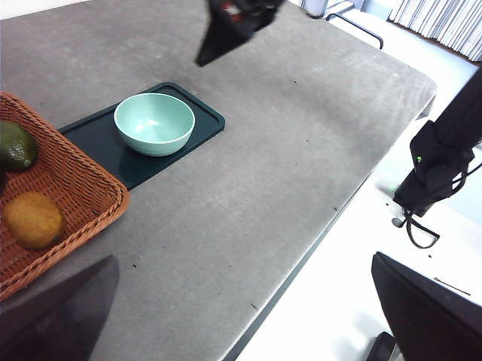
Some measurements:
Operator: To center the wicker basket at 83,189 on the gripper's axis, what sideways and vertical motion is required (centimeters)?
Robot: left by 21.7; down by 9.9
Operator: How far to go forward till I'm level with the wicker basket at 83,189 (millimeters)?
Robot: 319
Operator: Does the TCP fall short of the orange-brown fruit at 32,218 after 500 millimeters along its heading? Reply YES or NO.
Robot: NO
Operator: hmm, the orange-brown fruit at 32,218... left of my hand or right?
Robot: left
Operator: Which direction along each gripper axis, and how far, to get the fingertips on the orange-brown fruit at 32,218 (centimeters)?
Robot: left by 24.4; down by 10.6; forward by 24.6
